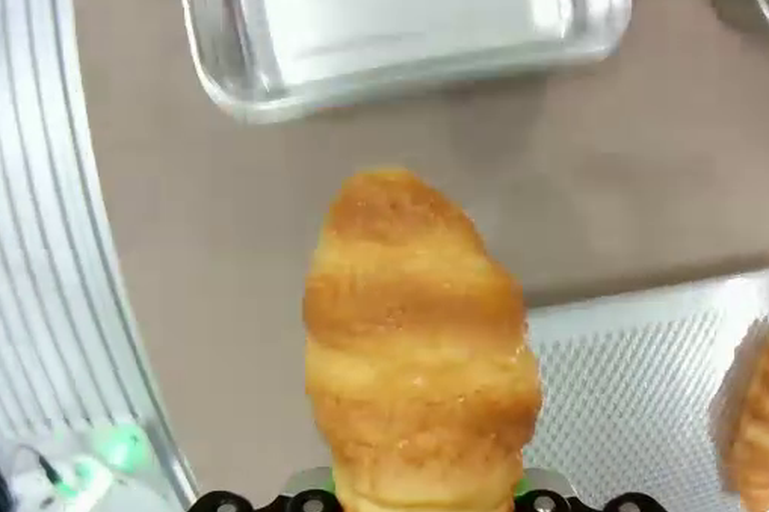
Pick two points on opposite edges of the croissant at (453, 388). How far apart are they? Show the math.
Actual span ≈ 4.3 cm
Endpoints: (317, 419), (537, 369)
Apparent span = √((537 − 317)² + (419 − 369)²) = 226 px
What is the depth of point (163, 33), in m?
0.243
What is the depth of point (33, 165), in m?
0.387
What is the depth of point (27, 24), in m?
0.346
